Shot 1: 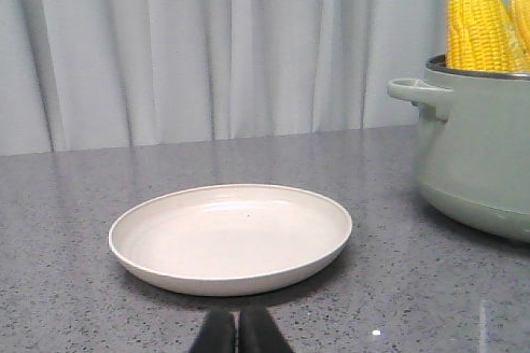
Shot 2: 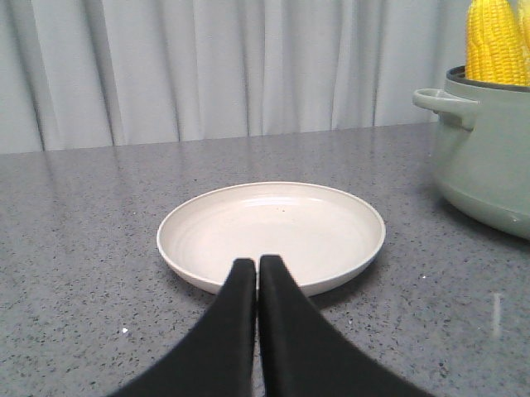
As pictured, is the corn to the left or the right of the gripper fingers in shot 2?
Right
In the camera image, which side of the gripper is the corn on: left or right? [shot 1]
Right
